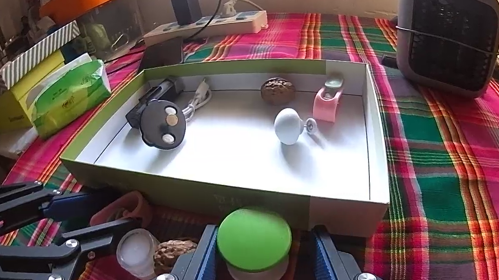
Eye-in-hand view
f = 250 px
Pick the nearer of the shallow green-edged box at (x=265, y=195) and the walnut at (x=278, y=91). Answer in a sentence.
The shallow green-edged box at (x=265, y=195) and the walnut at (x=278, y=91) differ in depth, and the closer of them is the shallow green-edged box.
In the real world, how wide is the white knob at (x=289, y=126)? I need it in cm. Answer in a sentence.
The true width of the white knob at (x=289, y=126) is 2.2 centimeters.
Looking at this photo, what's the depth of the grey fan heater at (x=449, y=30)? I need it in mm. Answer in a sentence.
The grey fan heater at (x=449, y=30) is at a depth of 164 millimeters.
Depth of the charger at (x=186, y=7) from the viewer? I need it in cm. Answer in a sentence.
The charger at (x=186, y=7) has a depth from the camera of 39.1 centimeters.
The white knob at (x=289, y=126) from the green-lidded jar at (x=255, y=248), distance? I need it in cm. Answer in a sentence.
From the white knob at (x=289, y=126) to the green-lidded jar at (x=255, y=248) it is 9.5 centimeters.
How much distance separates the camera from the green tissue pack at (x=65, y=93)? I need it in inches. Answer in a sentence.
From the viewpoint of this photo, the green tissue pack at (x=65, y=93) is 10.4 inches away.
